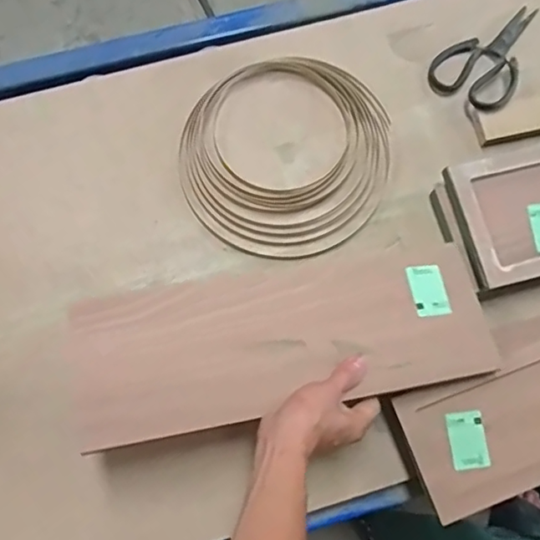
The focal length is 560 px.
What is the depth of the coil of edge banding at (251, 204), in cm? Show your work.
Endpoints: (178, 158), (389, 158)
Real size ~ 27.1 cm
Size in pixels = 389 - 178 = 211 px
Distance = focal length * real size / size in pixels = 560 * 27.1 / 211 = 71.9 cm
